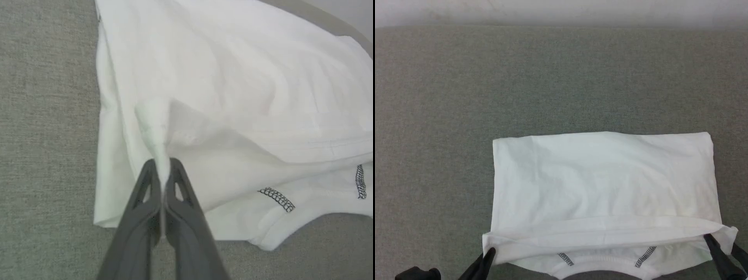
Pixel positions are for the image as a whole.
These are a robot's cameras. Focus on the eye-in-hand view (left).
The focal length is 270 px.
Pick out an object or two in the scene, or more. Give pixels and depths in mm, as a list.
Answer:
- fabric (250, 79): 213 mm

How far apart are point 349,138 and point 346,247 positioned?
91 millimetres

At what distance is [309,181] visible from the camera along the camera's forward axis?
0.724ft

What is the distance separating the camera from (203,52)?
18.5 centimetres

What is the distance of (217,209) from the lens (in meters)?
0.170

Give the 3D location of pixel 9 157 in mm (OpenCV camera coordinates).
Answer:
(-91, 9, 133)

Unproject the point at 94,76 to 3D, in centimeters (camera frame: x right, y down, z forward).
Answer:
(-6.1, -4.2, 17.3)

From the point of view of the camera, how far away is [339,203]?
233mm

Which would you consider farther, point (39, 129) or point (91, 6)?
point (91, 6)

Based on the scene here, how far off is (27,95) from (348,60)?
0.328 m

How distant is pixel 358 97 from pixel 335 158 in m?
0.109

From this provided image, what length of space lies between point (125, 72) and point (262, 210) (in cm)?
12.8

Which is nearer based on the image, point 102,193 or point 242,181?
point 102,193

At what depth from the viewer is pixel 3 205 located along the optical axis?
0.125 m

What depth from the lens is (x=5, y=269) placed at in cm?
11.7

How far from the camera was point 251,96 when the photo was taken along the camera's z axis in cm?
20.4

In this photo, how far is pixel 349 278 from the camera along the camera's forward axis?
0.743 feet

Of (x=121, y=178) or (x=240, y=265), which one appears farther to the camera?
(x=240, y=265)
